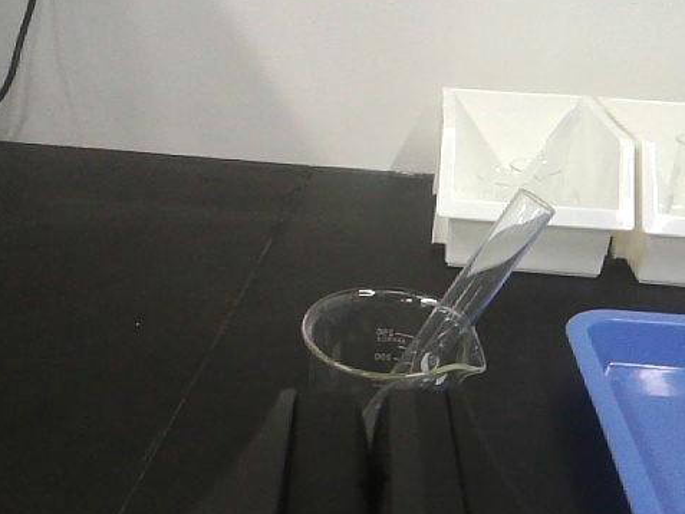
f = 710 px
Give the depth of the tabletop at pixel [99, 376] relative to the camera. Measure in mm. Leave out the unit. 435
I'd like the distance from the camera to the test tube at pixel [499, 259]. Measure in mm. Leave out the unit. 288
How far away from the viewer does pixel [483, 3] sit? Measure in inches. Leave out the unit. 29.6
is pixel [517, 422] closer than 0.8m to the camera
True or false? true
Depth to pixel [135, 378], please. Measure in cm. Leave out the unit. 43.4
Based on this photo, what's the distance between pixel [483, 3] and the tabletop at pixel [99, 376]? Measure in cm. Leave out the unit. 55.3
